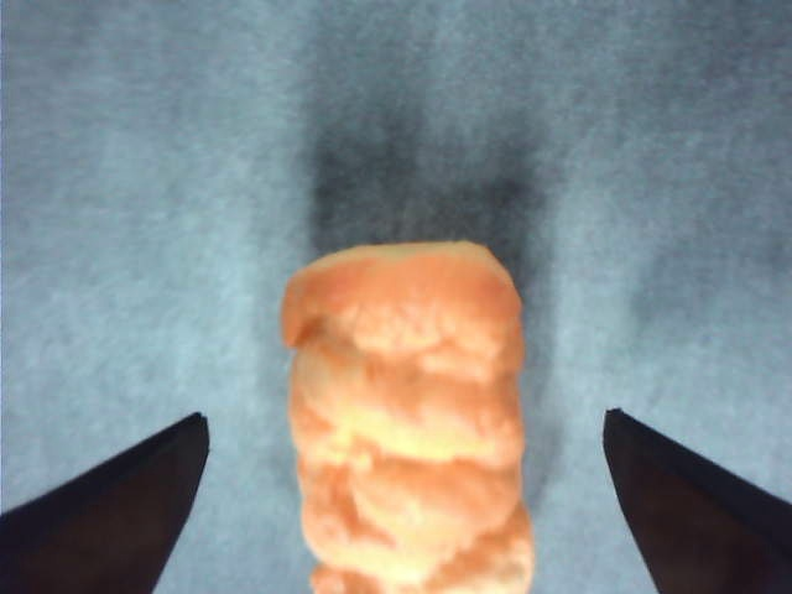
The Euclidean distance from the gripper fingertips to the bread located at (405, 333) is 0.026 m.
